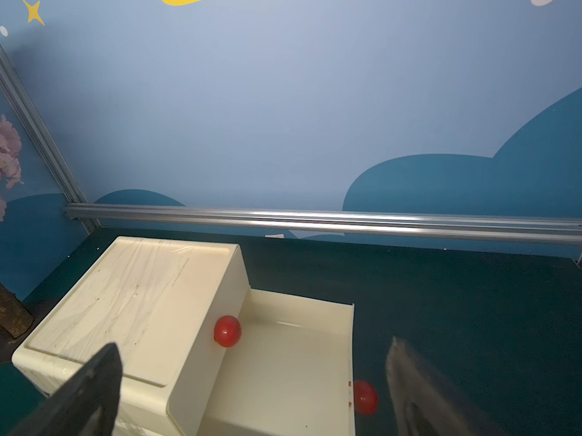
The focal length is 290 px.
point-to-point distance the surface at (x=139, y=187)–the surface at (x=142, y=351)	22 inches
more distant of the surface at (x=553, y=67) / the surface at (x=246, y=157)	the surface at (x=246, y=157)
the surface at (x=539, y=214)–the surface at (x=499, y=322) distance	7 inches
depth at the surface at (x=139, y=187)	29 inches
